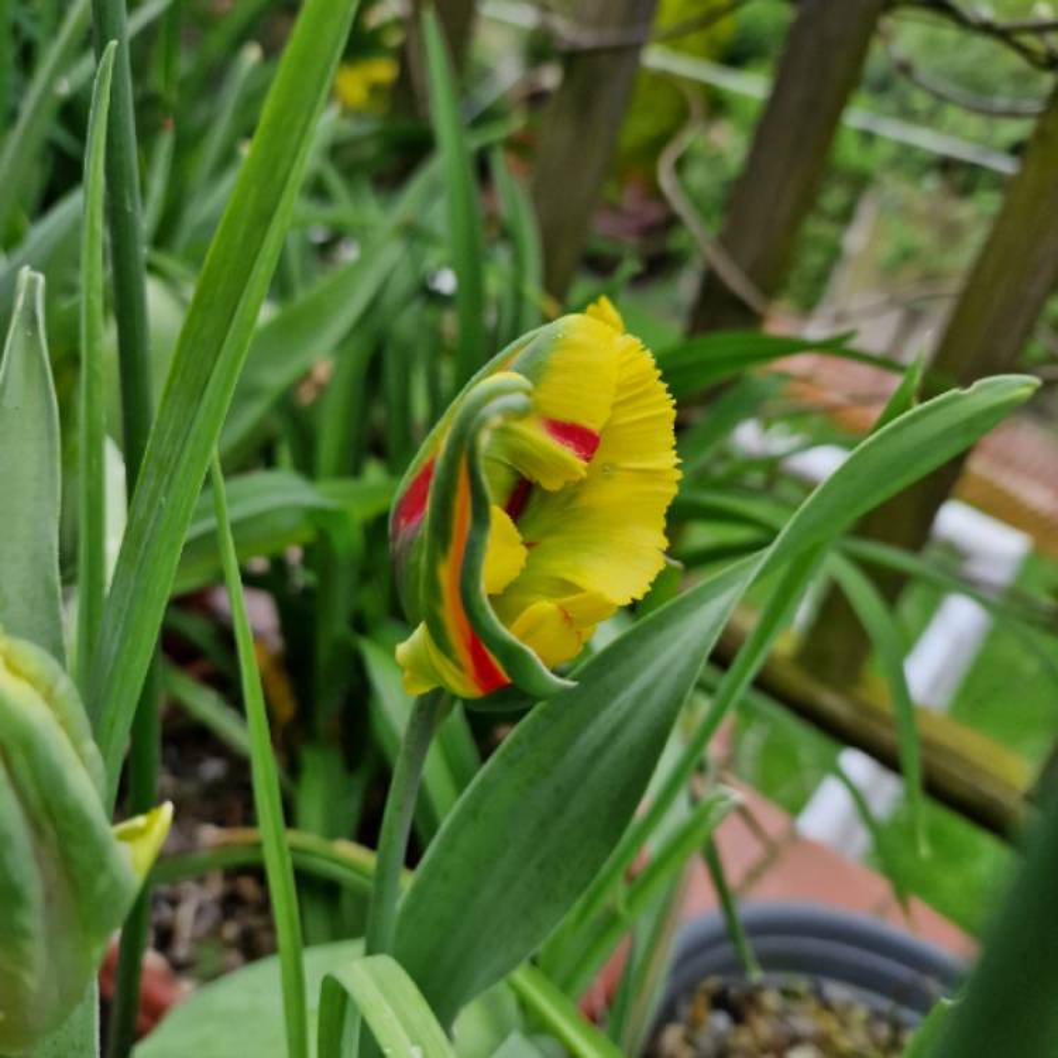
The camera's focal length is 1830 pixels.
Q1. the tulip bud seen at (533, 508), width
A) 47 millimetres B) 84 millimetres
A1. A) 47 millimetres

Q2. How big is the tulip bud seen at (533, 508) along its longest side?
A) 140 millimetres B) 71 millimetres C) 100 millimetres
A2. B) 71 millimetres

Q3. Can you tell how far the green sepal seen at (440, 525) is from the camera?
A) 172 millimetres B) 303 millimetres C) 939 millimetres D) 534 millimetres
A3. B) 303 millimetres

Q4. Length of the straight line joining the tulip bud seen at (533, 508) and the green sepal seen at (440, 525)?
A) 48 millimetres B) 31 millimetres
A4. B) 31 millimetres

